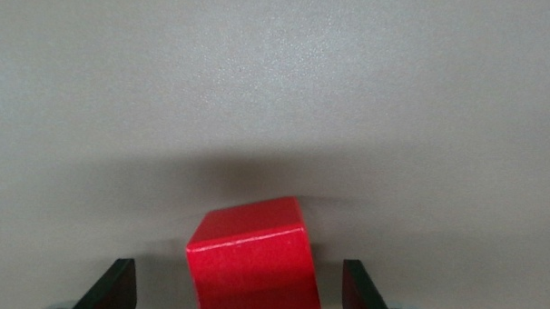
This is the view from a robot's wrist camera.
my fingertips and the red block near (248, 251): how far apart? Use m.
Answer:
0.031
